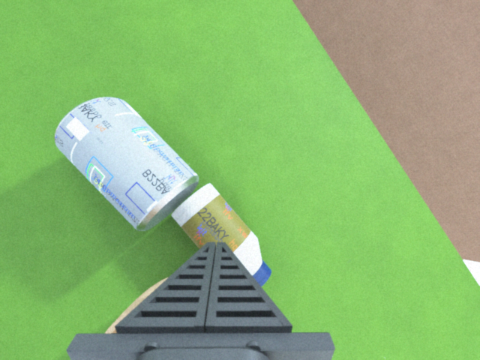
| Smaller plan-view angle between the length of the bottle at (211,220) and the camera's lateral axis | 49° |
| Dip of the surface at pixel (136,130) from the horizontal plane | 41° |
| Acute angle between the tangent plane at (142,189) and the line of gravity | 82° |
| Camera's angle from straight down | 12° |
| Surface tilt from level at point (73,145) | 35° |
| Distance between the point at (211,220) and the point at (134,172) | 3 inches |
